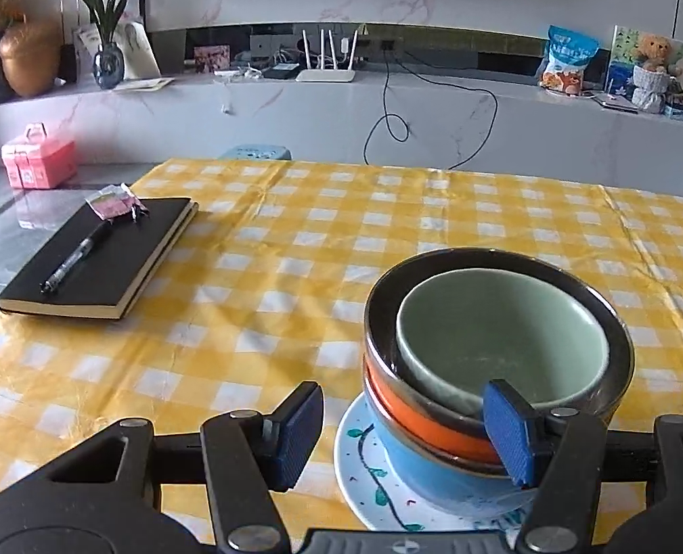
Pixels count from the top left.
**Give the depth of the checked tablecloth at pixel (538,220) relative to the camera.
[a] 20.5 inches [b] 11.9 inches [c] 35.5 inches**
a

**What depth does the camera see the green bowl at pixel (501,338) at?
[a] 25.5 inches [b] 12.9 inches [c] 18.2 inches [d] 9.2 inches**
d

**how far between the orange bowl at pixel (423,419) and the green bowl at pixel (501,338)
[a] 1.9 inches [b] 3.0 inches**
b

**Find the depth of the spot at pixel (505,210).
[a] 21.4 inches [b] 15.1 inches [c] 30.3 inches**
a

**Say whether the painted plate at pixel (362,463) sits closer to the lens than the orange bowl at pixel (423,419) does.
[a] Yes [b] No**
b

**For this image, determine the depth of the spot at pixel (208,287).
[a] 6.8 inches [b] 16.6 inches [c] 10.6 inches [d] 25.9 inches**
b

